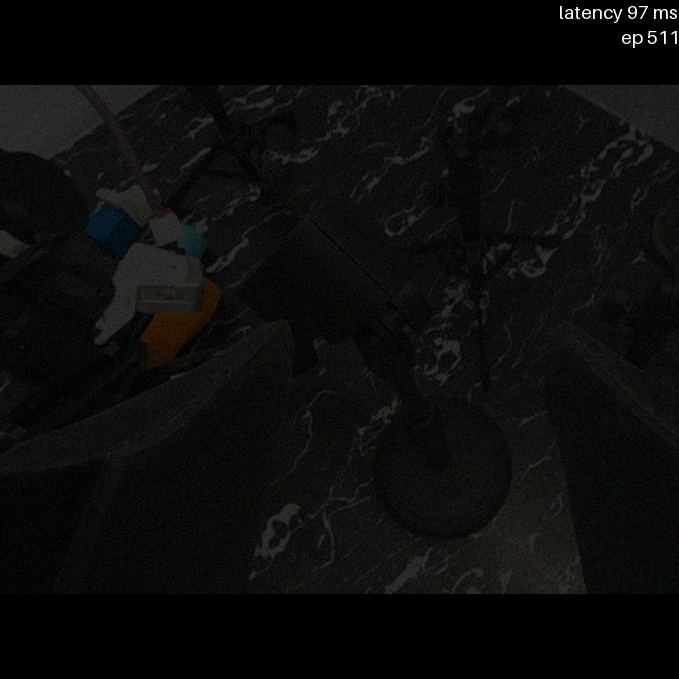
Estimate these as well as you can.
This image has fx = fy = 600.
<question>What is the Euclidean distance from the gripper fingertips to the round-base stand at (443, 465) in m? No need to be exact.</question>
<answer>Approximately 0.35 m.</answer>
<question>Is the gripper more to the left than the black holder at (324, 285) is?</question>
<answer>No.</answer>
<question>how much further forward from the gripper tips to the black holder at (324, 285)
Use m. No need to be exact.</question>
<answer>Approximately 0.04 m.</answer>
